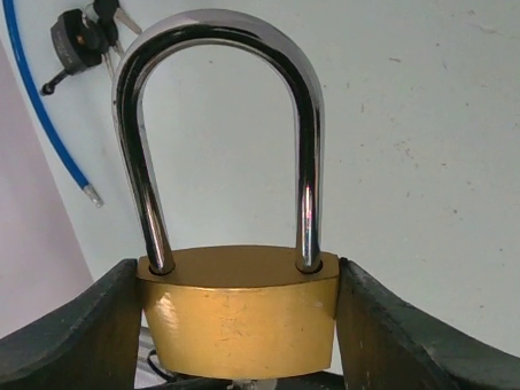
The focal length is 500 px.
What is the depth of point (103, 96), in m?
0.528
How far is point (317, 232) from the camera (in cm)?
13.2
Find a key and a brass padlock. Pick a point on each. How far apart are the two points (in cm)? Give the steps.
Key: pixel (108, 9), depth: about 45.5 cm
Brass padlock: pixel (240, 299), depth: about 13.0 cm
Difference in the image plane: about 24.6 cm
Depth difference = 45.5 - 13.0 = 32.5 cm
Total distance = sqrt(difference in the image plane^2 + depth difference^2) = sqrt(24.6^2 + 32.5^2) = 40.8 cm
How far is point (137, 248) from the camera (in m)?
0.602
